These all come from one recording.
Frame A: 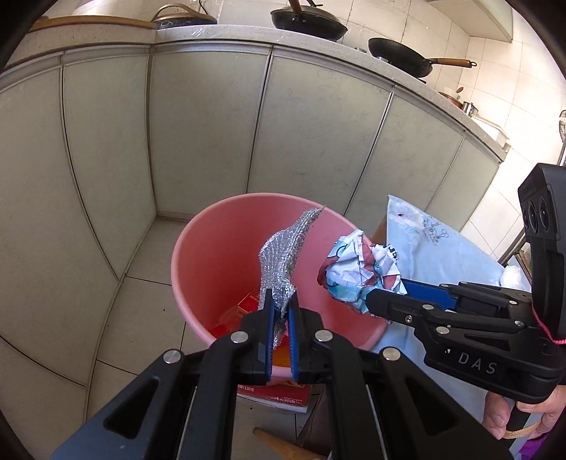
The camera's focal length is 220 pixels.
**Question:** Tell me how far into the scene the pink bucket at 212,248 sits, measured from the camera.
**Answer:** about 10.0 inches

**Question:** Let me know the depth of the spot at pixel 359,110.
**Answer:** about 22.6 inches

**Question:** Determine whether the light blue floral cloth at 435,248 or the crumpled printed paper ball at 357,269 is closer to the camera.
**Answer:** the crumpled printed paper ball

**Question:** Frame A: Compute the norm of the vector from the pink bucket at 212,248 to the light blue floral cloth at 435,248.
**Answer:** about 13.9 inches

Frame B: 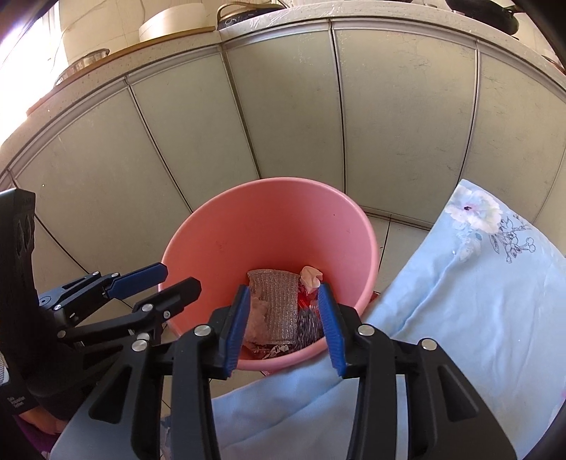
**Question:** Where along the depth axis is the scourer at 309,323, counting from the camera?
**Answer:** about 11.3 inches

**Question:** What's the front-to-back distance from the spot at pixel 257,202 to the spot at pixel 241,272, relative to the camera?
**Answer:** about 2.3 inches

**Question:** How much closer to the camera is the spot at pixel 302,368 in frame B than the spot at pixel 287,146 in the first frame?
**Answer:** 21.0 inches

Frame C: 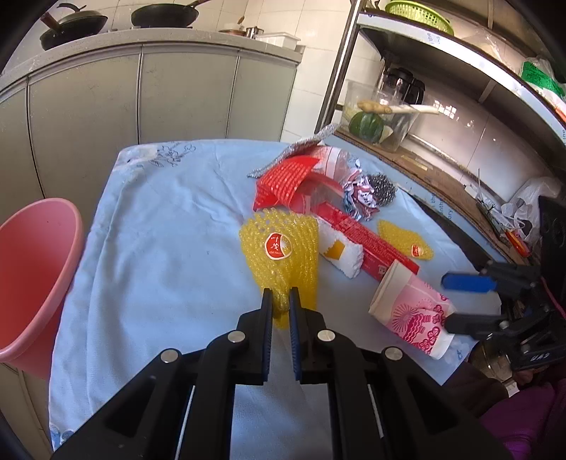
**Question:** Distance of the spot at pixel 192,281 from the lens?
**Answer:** about 6.4 inches

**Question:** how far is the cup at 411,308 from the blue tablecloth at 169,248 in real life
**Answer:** about 8.3 inches

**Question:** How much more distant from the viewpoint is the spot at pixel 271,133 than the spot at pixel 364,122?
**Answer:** about 22.9 inches

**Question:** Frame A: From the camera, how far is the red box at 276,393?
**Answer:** about 11.9 inches

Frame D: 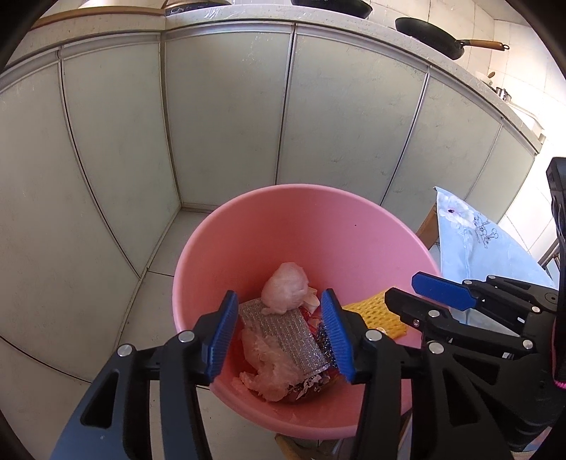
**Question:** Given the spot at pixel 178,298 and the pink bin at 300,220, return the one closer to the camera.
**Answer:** the spot at pixel 178,298

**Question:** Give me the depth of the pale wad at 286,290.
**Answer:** about 10.4 inches

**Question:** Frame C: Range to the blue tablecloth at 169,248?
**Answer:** about 7.1 inches

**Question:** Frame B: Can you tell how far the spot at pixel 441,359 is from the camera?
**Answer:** about 2.1 inches

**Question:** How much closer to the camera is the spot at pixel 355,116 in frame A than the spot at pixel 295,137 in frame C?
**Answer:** 19.6 inches

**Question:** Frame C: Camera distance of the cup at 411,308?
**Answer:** about 5.6 inches

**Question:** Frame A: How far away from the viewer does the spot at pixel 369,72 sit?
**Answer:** about 18.8 inches

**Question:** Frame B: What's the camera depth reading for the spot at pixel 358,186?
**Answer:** about 29.4 inches

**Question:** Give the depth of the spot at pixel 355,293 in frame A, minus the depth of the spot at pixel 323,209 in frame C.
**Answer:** -3.7 inches

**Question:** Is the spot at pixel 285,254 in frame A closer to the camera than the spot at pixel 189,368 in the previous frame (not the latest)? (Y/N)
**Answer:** N

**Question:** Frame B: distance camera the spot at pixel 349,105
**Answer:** about 21.1 inches

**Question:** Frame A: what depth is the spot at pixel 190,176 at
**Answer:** about 28.5 inches

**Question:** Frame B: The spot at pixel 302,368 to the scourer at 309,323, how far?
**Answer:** about 6.3 inches

